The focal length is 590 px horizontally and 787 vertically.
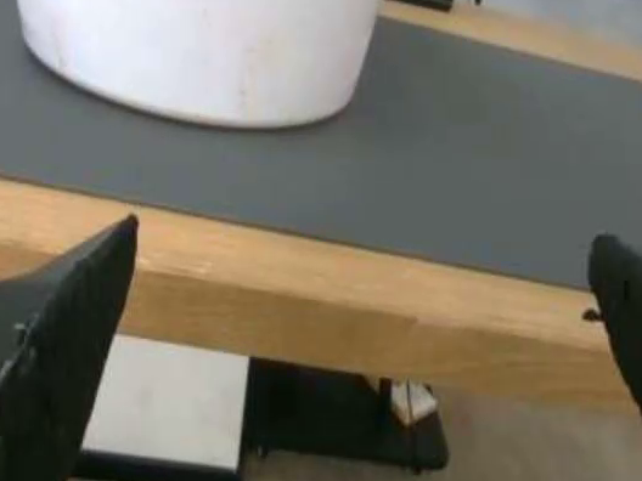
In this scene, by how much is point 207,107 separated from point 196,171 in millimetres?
34

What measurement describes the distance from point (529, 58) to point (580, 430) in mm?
1138

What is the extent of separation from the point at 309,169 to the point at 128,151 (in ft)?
0.27

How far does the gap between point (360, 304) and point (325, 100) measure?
0.12 m

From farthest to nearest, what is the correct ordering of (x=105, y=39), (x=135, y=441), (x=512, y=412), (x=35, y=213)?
(x=512, y=412)
(x=135, y=441)
(x=105, y=39)
(x=35, y=213)

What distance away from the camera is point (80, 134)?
0.26m

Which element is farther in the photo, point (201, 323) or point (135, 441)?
point (135, 441)

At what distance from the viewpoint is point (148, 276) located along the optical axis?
0.20 metres

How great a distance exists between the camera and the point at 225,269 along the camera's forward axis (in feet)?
0.69

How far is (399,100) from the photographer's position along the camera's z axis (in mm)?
388

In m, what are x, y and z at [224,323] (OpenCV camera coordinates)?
(-0.035, 0.022, 0.210)

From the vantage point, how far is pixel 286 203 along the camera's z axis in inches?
9.76

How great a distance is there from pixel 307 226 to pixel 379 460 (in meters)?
1.04

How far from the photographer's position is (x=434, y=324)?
0.698ft

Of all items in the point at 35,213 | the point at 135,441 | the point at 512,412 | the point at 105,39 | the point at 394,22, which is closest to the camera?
the point at 35,213

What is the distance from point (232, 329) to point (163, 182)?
0.06m

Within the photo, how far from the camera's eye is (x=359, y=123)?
1.103ft

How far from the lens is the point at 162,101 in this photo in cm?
27.1

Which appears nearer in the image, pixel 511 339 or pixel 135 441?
pixel 511 339

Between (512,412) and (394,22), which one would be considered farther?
(512,412)

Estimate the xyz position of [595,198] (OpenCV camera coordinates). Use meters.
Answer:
(0.152, -0.017, 0.328)

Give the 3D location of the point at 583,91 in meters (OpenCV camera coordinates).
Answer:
(0.231, -0.098, 0.524)

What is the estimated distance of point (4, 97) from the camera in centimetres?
26.6
